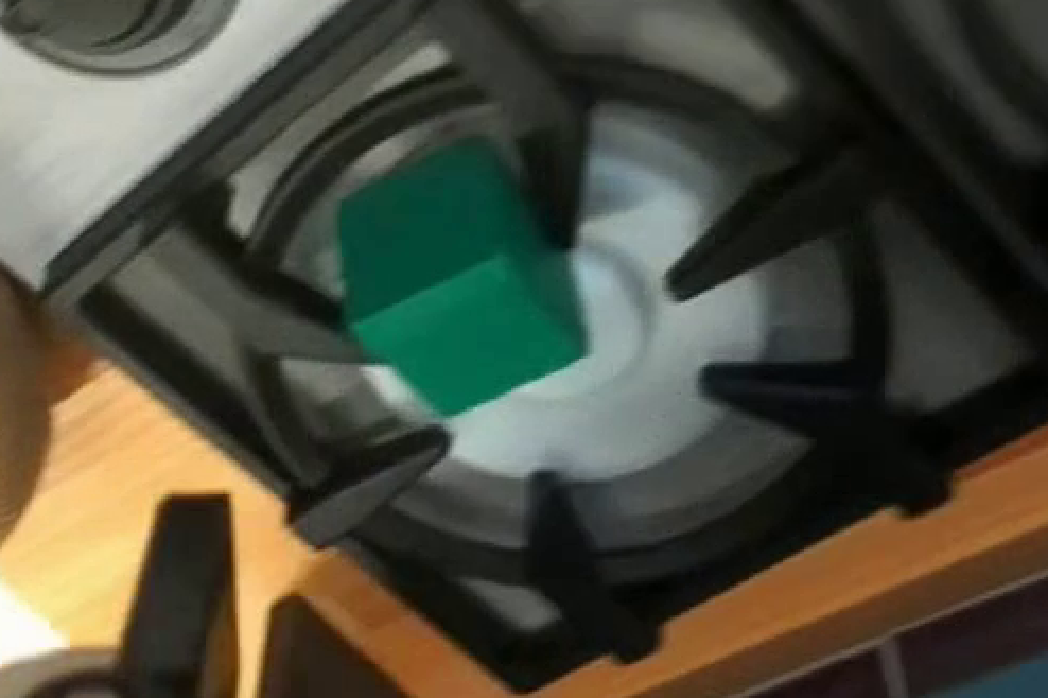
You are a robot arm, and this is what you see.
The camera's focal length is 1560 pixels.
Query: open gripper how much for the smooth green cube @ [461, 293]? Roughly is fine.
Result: ~3 cm
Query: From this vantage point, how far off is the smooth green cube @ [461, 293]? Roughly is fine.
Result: ~24 cm
